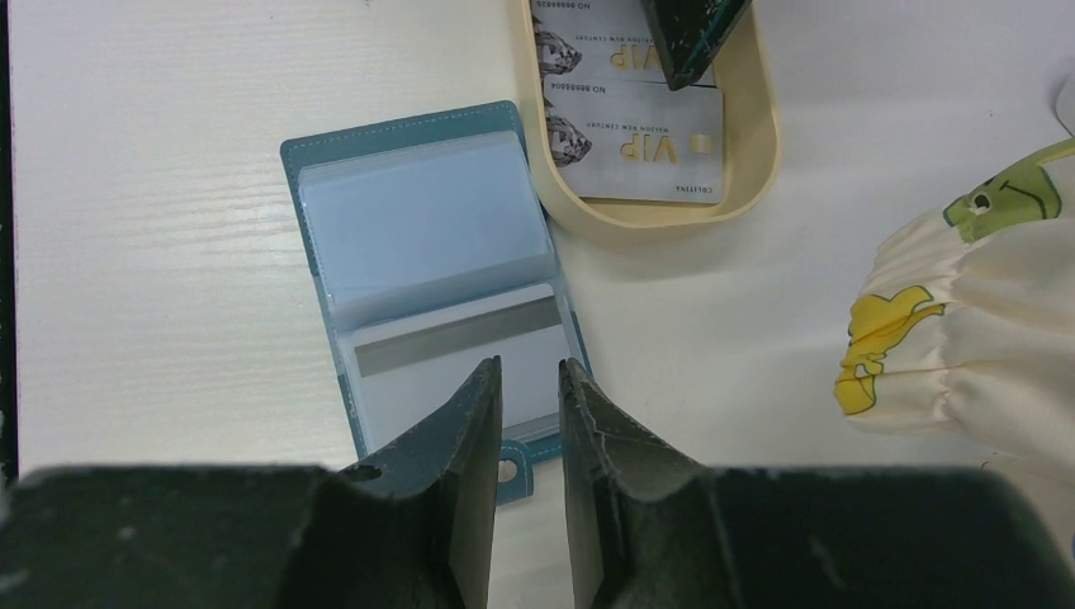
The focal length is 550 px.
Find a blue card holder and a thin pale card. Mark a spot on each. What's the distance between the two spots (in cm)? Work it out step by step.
Blue card holder: at (431, 253), depth ≈ 22.8 cm
Thin pale card: at (637, 142), depth ≈ 25.2 cm
Offset in the image plane ≈ 10.4 cm
Depth offset = 25.2 − 22.8 = 2.4 cm
Total distance = √(offset in the image plane² + depth offset²) = √(10.4² + 2.4²) = 10.7 cm
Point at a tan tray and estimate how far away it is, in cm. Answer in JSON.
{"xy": [610, 221], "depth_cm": 22.2}
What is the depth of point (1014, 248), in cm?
11.4
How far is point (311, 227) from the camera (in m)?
0.223
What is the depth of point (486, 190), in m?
0.234
